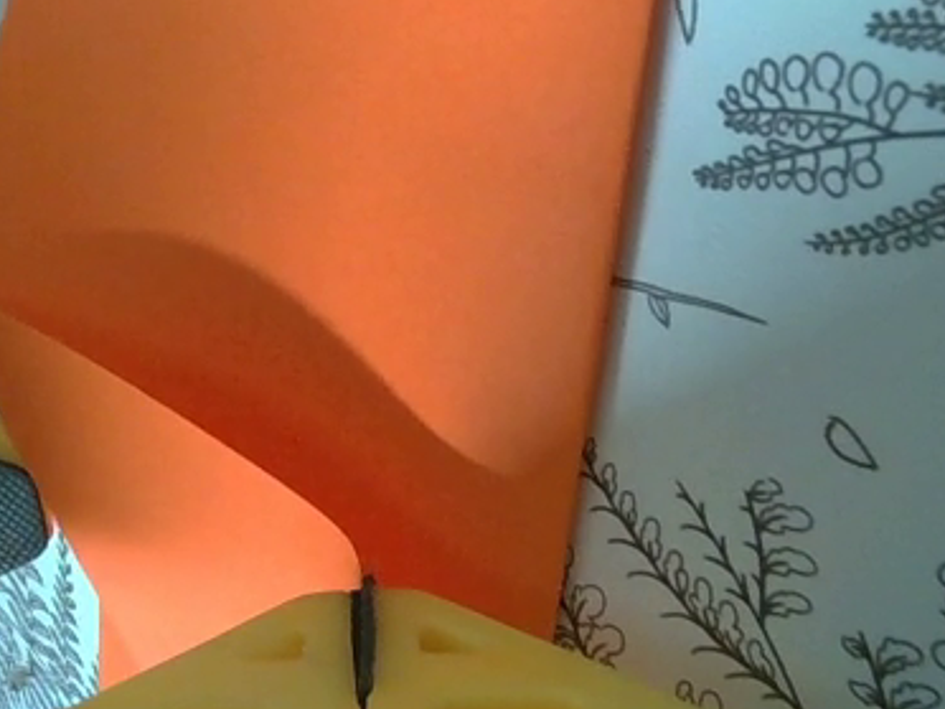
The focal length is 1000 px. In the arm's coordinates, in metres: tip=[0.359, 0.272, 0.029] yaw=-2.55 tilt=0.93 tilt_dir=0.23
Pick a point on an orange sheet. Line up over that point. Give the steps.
Orange sheet: at (273, 263)
Where the gripper would land: (463, 597)
Offset right in the image: about -0.028 m
Offset up in the image: about 0.032 m
Image right, in the arm's axes = (cos(yaw), sin(yaw)) = (cos(-2.55), sin(-2.55)) = (-0.830, -0.558)
Image up, in the arm's axes = (-sin(yaw), cos(yaw)) = (0.558, -0.830)
Move = offset right * image right + offset up * image up = -0.028 * (-0.830, -0.558) + 0.032 * (0.558, -0.830) = (0.041, -0.011) m
Goal = tip + move = (0.359, 0.272) + (0.041, -0.011) = (0.400, 0.261) m
Length of the move = sqrt(0.041^2 + (-0.011)^2) = 0.042 m
Lined up before the move (within 0.02 m)? 0.042 >= 0.02, so no
